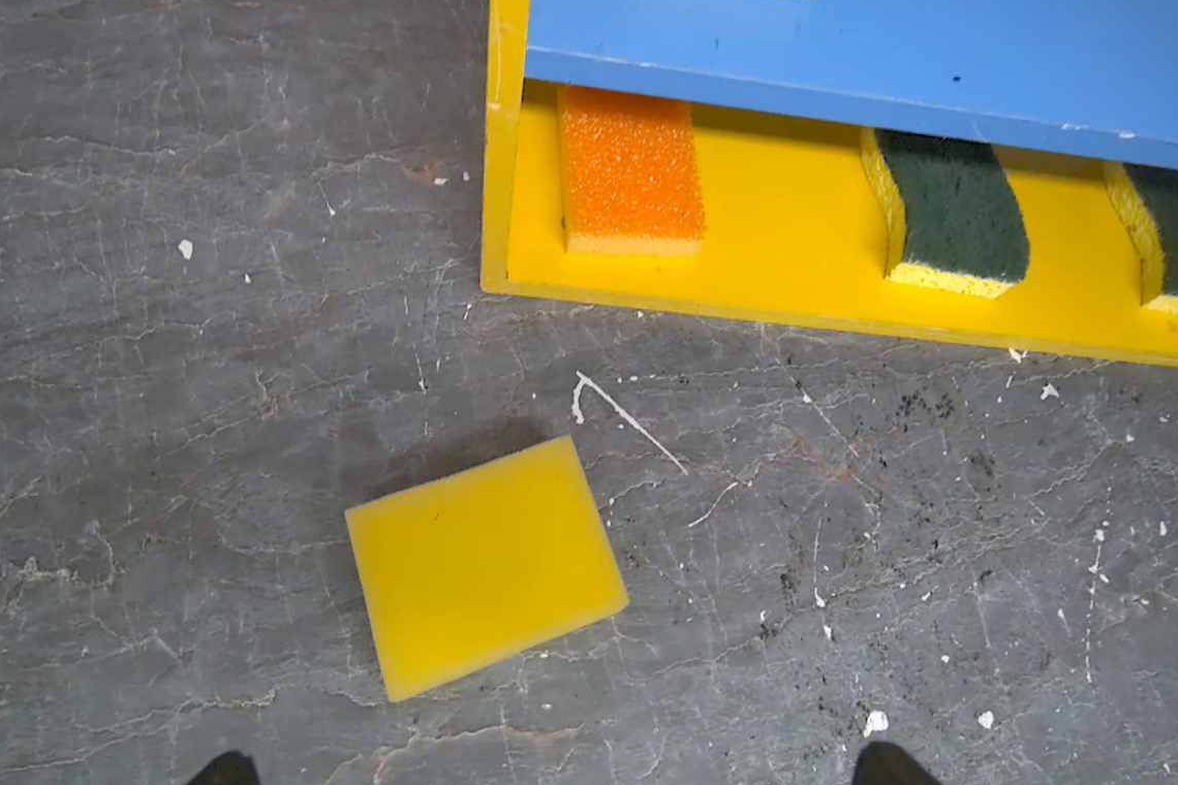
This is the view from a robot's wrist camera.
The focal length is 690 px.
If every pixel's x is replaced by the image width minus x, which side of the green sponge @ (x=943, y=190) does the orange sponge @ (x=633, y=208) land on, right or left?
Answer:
right
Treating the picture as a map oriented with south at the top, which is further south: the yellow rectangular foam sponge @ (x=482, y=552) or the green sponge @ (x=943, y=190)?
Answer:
the green sponge
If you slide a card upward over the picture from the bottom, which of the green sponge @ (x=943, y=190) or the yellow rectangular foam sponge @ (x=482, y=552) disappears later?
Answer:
the green sponge
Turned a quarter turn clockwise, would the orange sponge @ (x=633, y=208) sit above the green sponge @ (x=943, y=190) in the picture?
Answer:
yes
